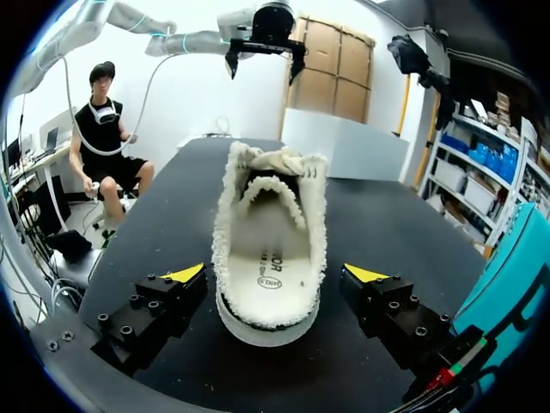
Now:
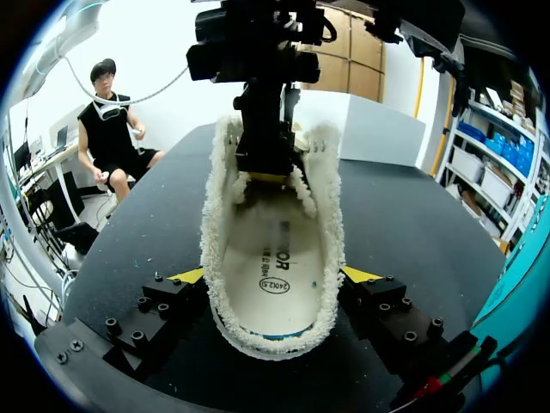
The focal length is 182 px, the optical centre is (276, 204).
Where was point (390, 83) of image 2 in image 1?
[376, 99]
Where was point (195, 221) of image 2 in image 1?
[204, 235]
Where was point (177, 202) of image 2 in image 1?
[183, 216]
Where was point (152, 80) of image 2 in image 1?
[144, 88]
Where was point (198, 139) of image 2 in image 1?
[193, 154]
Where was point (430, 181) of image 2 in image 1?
[411, 195]
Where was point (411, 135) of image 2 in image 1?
[394, 153]
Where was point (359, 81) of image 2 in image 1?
[345, 97]
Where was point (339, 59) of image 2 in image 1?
[328, 76]
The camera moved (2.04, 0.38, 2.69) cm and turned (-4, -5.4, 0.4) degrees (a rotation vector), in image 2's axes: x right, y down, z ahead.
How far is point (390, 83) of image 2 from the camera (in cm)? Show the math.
In image 1: (376, 99)
Lens distortion: too large to triangulate
Depth by eye: about 115.2 cm
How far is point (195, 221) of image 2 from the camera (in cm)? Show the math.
In image 1: (204, 235)
Lens distortion: too large to triangulate
Depth by eye: about 17.2 cm
